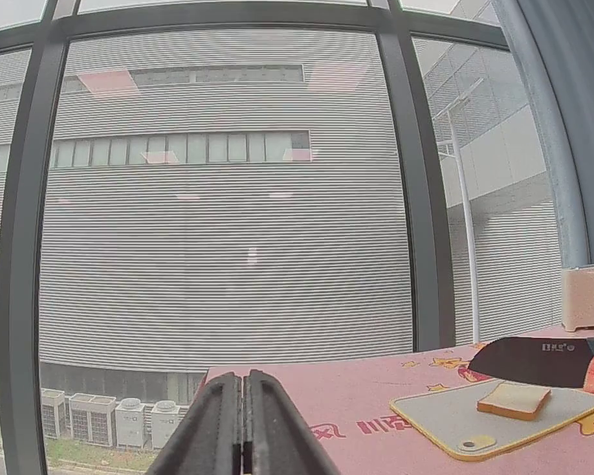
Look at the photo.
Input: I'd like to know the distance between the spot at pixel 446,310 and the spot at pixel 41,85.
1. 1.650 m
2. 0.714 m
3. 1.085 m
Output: 1.
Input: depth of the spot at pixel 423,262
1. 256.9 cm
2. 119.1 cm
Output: 2.
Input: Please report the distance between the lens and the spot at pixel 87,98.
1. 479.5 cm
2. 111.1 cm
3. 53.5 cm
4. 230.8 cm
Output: 2.
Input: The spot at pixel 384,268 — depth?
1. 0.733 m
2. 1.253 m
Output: 2.
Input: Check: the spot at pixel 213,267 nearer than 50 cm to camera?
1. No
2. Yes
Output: 1.
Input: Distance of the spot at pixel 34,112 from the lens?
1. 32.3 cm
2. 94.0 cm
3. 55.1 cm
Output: 2.
